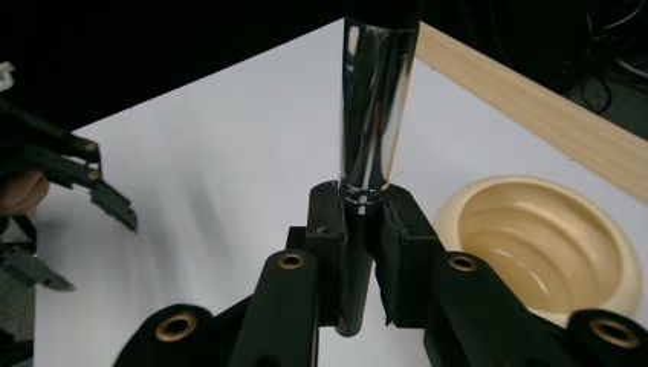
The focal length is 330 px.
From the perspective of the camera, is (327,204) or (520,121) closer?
(327,204)

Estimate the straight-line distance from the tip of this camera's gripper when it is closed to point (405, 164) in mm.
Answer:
245

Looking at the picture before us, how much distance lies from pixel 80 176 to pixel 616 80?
5.789 ft

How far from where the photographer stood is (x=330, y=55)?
485 millimetres

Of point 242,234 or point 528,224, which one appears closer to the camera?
point 528,224

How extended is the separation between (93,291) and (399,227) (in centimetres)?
34.2

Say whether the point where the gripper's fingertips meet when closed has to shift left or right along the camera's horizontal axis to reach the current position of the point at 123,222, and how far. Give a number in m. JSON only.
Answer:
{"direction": "left", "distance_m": 0.153}

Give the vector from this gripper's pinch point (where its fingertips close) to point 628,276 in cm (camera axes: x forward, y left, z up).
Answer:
(4.6, -13.8, -3.8)

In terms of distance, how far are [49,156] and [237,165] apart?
0.575ft

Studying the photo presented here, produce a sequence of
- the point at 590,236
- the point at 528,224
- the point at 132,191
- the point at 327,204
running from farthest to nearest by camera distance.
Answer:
the point at 132,191 > the point at 528,224 > the point at 590,236 > the point at 327,204

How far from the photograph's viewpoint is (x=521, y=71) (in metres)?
1.252

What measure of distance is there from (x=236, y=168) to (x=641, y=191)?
15.93 inches

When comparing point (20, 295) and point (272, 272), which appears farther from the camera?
point (20, 295)

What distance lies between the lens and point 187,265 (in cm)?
31.1

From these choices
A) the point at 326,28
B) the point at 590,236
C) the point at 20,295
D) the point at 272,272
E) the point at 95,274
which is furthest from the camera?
the point at 20,295

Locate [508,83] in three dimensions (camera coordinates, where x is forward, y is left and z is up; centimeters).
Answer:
(42.7, -23.9, 12.9)

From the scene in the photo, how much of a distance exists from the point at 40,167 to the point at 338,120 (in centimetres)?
28.3

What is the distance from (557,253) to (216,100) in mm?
420

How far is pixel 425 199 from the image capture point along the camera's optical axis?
31.4 cm

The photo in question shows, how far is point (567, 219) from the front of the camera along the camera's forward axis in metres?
0.204

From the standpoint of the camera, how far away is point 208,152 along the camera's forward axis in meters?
0.400

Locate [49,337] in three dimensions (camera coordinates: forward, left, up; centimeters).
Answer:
(28.9, 23.9, -13.4)

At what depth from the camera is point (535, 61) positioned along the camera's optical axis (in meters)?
1.202

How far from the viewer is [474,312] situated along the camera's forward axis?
5.6cm

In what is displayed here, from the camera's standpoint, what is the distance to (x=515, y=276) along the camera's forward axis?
9.56 inches

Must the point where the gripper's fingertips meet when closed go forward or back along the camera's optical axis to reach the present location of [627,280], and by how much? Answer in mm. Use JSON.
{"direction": "forward", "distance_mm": 45}

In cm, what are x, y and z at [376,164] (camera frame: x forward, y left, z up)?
(8.2, -1.3, 0.5)
